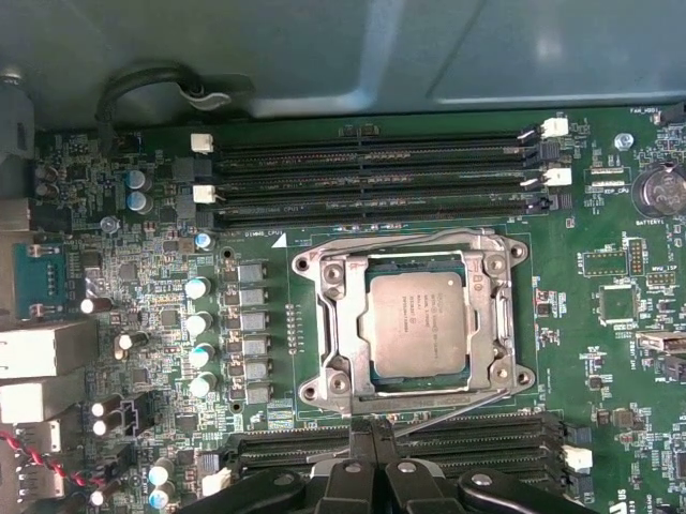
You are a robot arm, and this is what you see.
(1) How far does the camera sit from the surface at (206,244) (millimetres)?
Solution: Its depth is about 175 millimetres.
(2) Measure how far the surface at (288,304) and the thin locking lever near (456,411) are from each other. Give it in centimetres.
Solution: They're about 8.6 centimetres apart.
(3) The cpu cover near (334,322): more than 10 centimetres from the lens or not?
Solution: Yes
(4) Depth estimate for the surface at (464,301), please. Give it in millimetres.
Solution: Its depth is about 179 millimetres.
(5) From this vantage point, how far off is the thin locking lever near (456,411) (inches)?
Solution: Roughly 7.2 inches from the viewpoint.
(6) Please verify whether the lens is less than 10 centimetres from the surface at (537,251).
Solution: No
